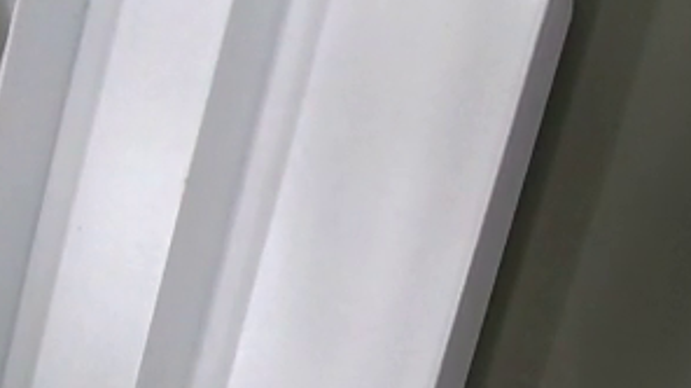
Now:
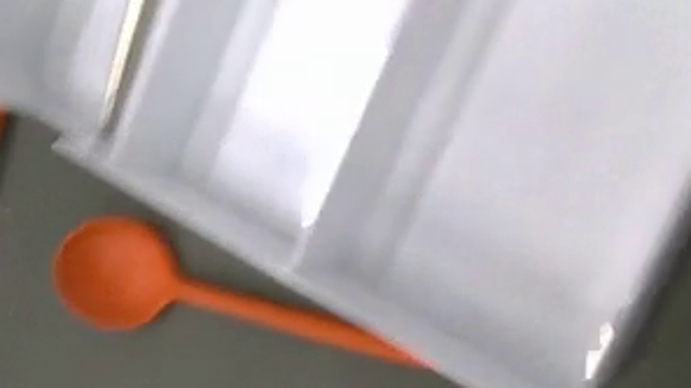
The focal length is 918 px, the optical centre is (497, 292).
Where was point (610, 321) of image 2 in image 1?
out of view
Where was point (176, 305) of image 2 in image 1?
out of view
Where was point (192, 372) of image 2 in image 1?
out of view
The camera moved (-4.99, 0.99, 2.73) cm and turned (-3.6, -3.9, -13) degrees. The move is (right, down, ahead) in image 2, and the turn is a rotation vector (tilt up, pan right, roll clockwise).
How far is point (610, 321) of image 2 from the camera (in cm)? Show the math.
Match in image 1: out of view, so can't triangulate
Depth by eye ≈ 29.1 cm
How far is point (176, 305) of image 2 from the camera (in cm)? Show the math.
Match in image 1: out of view, so can't triangulate
Depth by eye ≈ 34.7 cm
